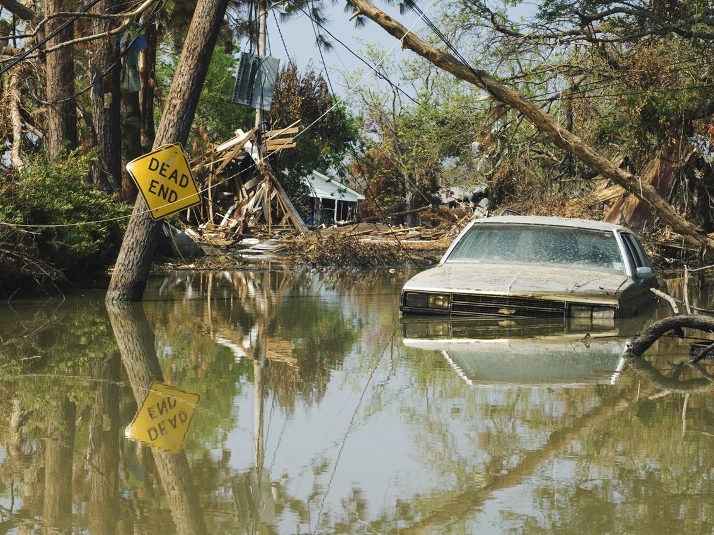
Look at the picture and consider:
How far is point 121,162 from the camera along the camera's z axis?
70.5 ft

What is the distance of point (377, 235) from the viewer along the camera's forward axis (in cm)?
3203

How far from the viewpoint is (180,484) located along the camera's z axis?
500cm

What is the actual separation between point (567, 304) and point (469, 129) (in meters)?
12.3

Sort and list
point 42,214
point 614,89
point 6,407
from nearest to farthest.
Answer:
1. point 6,407
2. point 42,214
3. point 614,89

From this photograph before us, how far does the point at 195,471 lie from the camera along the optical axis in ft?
17.2

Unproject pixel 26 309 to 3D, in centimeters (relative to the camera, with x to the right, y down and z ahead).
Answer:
(-434, 55, 1326)

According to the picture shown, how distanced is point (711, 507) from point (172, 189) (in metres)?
9.73

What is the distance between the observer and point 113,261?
18285 millimetres

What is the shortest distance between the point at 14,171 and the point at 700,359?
11.1 meters

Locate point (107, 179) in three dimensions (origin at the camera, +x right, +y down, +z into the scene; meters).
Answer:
(-4.96, -1.75, 20.05)

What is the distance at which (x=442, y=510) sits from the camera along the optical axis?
458 cm

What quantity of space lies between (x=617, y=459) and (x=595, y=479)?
477 mm

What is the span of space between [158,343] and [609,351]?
4.41 m

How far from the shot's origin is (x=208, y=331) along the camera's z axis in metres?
11.1

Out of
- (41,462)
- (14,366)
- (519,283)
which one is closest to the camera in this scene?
(41,462)

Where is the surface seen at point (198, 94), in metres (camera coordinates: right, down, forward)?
(-2.19, -2.39, 13.92)

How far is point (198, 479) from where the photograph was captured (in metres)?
5.09

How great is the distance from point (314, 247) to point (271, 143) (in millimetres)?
4731

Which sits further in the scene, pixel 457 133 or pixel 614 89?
pixel 457 133

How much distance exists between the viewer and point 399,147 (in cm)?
5407

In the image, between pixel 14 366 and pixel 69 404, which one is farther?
pixel 14 366

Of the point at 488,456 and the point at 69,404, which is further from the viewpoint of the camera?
the point at 69,404
